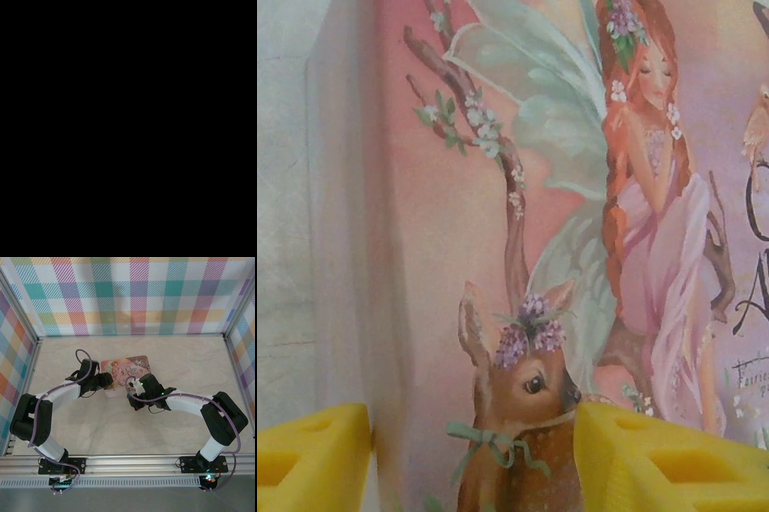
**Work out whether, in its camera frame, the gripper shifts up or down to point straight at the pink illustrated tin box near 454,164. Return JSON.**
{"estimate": "up"}

